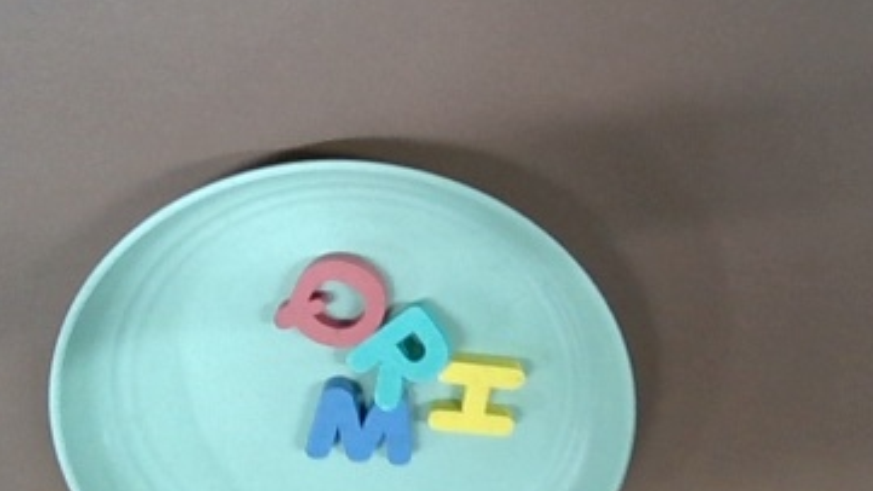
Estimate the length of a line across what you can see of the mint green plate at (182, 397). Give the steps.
Real size ≈ 19.8 cm
Edges: (51, 385), (635, 422)
Size in the image = sqrt((635 - 51)^2 + (422 - 385)^2) = 585 px
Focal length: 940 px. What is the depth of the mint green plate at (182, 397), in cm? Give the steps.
Distance = focal length * real size / size in the image = 940 * 19.8 / 585 = 31.8 cm
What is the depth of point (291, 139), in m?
0.308
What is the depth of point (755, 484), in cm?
38.4
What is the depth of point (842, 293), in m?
0.351
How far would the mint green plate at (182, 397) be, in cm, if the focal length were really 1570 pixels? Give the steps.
Distance = focal length * real size / size in the image = 1570 * 19.8 / 585 = 53.1 cm
